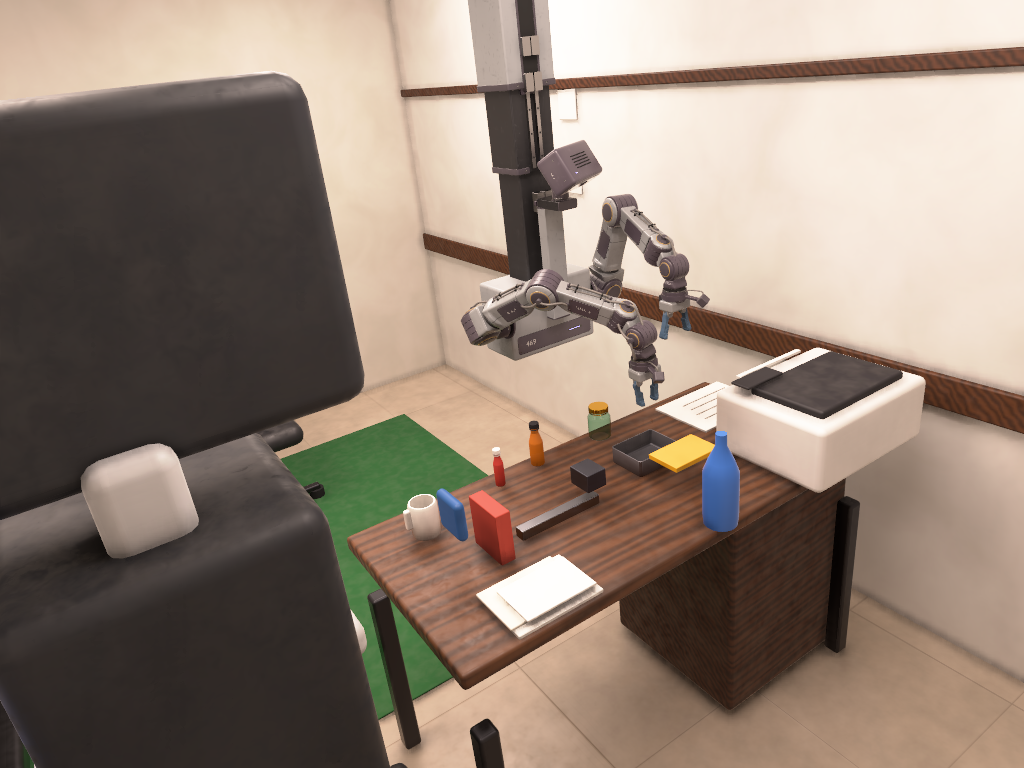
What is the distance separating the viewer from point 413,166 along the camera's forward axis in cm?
432.4

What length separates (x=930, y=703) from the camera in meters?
2.08

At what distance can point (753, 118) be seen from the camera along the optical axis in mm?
2282

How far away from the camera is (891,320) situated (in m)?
2.11

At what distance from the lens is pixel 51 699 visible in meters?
0.90

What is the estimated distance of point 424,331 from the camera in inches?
184.49

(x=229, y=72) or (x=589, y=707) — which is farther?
(x=229, y=72)

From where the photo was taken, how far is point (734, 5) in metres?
2.21

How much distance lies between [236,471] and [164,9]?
3.18 metres

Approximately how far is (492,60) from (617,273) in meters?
0.70

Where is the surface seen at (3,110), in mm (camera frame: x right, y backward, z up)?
(-566, -813, 304)

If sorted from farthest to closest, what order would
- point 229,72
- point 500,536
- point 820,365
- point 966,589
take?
point 229,72, point 966,589, point 820,365, point 500,536

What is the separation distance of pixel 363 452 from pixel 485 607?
236.6 centimetres

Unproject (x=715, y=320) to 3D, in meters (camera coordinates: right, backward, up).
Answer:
(0.738, -2.651, 0.230)

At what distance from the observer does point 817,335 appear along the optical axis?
2.33 metres

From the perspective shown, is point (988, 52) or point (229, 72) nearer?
point (988, 52)

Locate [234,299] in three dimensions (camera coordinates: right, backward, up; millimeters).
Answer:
(-378, -995, 115)

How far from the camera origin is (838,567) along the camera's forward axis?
7.088 feet

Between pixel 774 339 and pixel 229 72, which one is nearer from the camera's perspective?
pixel 774 339

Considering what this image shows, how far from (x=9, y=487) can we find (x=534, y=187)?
1.45 metres

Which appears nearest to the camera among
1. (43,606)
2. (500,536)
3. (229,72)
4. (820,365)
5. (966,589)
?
(43,606)

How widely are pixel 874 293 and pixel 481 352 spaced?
2.56 metres

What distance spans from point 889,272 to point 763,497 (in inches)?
30.86
